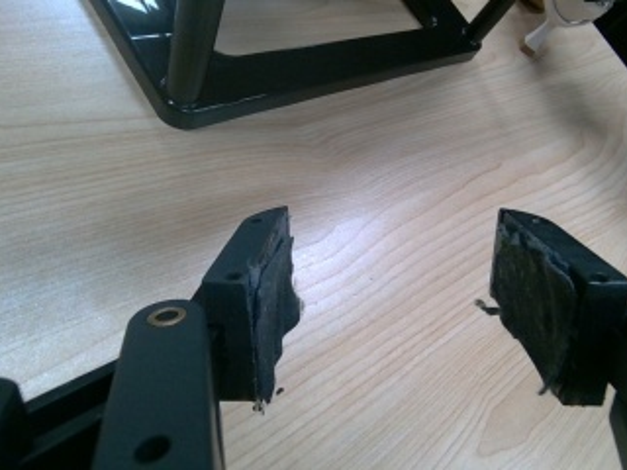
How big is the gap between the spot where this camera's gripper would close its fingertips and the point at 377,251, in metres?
0.112

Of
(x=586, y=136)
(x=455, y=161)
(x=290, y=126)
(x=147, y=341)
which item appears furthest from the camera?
(x=586, y=136)

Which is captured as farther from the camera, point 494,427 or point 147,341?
point 494,427

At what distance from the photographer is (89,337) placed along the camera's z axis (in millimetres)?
159

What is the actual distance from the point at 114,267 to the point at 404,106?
203mm

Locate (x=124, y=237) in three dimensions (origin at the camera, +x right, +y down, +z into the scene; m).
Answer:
(-0.076, 0.001, 0.179)

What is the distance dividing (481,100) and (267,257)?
295 millimetres

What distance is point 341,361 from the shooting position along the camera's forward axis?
0.190 meters

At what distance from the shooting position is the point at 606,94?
42.5 centimetres

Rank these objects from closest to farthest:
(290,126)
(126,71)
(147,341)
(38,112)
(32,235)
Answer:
(147,341), (32,235), (38,112), (126,71), (290,126)

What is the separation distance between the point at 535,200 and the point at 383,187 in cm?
13.3

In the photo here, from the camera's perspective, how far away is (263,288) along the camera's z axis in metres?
0.084

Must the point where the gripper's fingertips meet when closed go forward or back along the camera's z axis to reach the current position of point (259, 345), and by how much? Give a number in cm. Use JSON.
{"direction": "back", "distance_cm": 3.2}

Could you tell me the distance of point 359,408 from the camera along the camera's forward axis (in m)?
0.184

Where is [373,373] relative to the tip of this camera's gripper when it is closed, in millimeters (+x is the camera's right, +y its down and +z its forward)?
(8, 56, 81)

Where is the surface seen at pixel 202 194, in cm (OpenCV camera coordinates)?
(-5.0, -1.8, 20.0)

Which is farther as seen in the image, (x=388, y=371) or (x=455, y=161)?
(x=455, y=161)

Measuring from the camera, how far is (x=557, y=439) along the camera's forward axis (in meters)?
0.216

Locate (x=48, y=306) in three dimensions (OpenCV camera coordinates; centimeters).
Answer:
(-9.4, 2.5, 15.9)

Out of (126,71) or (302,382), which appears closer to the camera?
(302,382)

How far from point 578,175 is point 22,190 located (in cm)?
37.2

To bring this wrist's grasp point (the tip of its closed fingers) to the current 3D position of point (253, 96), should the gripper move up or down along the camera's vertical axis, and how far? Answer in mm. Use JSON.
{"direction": "up", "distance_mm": 79}

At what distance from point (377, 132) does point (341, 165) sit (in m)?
0.041

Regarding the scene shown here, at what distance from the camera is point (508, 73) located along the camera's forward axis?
1.181ft

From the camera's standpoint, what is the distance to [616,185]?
13.97 inches

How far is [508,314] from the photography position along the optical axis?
0.096 metres
